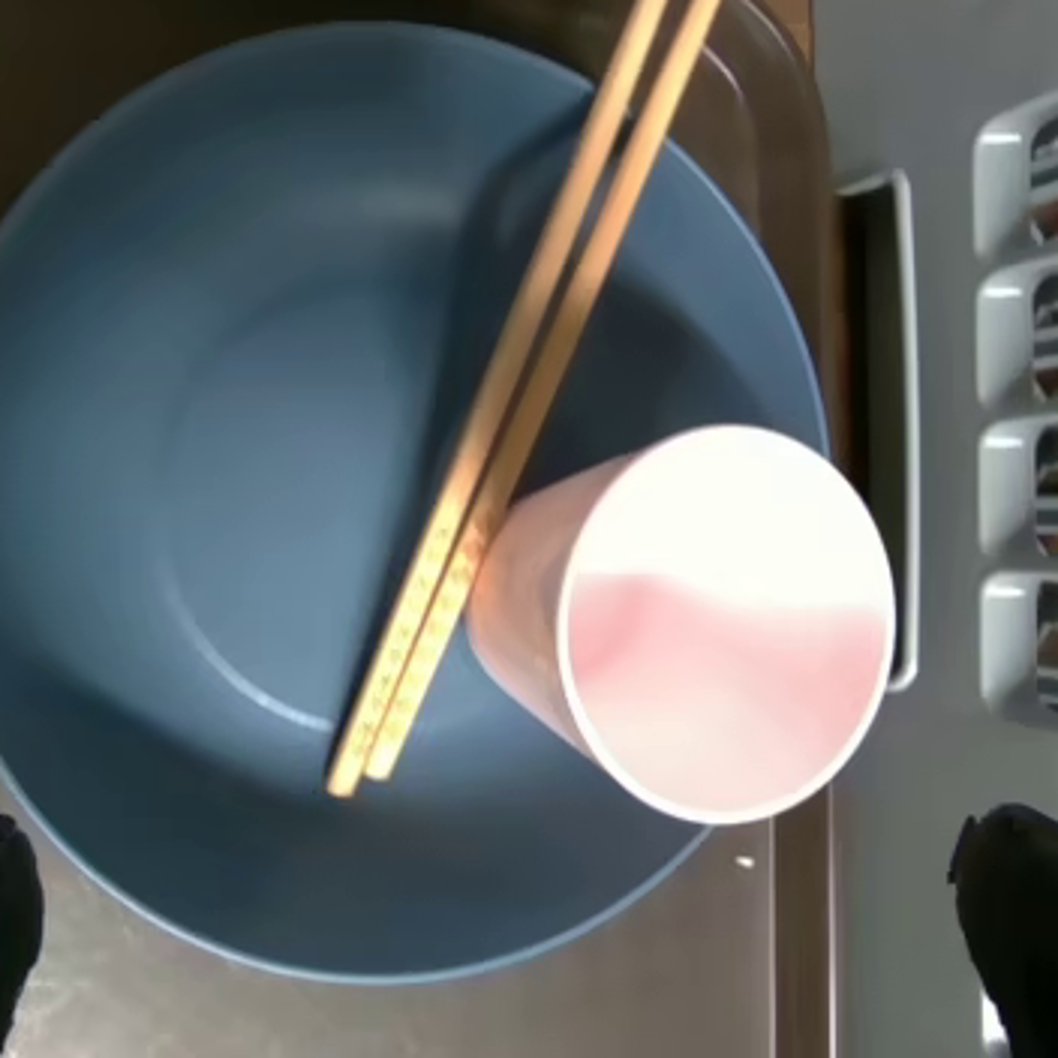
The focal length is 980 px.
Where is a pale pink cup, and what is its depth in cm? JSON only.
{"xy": [680, 602], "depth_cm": 24.1}
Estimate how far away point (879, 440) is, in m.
0.290
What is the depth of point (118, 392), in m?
0.218
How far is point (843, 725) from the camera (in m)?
0.198
